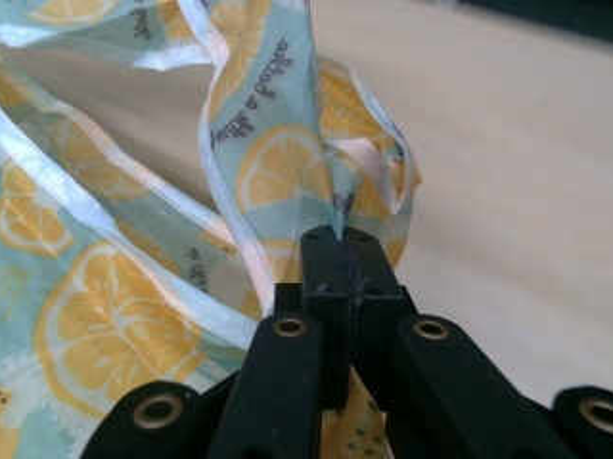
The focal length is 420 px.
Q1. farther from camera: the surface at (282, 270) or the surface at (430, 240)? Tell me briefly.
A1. Looks like the surface at (430, 240).

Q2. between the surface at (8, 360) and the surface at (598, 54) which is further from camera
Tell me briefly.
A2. The surface at (598, 54), I'd say.

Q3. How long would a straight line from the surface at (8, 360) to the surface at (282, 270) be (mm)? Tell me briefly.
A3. Best guess: 133 millimeters.

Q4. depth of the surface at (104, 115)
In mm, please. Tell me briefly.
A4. The depth is 245 millimeters.

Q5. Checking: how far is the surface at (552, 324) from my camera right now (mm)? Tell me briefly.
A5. About 183 millimeters from the camera.

